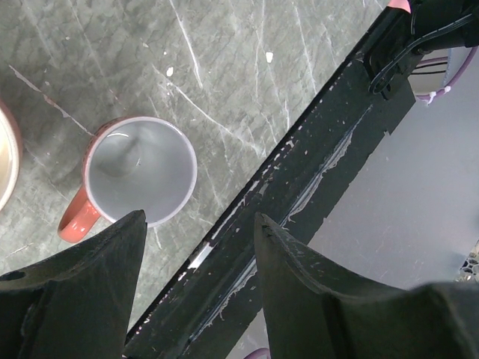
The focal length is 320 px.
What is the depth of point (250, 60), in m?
0.311
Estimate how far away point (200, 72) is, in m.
0.290
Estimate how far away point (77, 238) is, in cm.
20.6
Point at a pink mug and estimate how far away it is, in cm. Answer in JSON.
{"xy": [139, 172], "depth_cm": 27.1}
